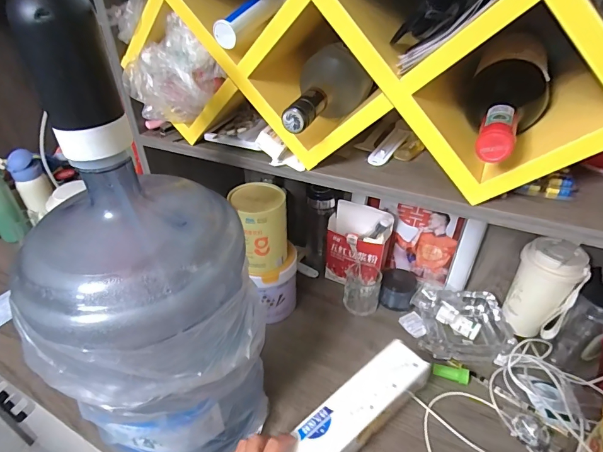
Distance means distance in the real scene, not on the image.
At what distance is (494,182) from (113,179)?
37.2 cm

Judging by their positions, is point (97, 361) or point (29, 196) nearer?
point (97, 361)

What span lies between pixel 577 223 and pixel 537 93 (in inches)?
5.29

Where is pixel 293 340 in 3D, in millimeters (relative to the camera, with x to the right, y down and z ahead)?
(-17, 219, 704)

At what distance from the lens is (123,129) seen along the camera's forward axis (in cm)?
32.3

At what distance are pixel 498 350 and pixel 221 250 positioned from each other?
22.20 inches

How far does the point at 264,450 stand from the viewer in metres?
0.436

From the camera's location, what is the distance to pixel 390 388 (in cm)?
52.7

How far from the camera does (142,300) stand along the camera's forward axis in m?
0.315

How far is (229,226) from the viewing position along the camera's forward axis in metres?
0.399

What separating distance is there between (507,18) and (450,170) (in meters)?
0.136

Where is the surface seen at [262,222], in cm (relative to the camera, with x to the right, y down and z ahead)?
(-6.6, -0.6, 59.9)

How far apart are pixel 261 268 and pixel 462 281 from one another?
0.397 metres

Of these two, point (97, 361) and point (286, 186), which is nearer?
point (97, 361)

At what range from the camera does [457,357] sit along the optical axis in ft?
2.247

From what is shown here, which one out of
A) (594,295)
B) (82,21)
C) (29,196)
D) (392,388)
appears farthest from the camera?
(29,196)

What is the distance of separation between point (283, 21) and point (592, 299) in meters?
0.615

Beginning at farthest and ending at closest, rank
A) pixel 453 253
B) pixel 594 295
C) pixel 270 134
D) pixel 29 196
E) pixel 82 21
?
1. pixel 29 196
2. pixel 453 253
3. pixel 594 295
4. pixel 270 134
5. pixel 82 21

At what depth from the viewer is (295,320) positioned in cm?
74.0

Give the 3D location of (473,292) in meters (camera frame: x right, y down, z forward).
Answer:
(0.338, 0.133, 0.776)

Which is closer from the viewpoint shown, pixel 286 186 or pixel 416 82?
pixel 416 82

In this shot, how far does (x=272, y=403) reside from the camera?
1.978ft

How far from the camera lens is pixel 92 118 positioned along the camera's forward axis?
11.93 inches
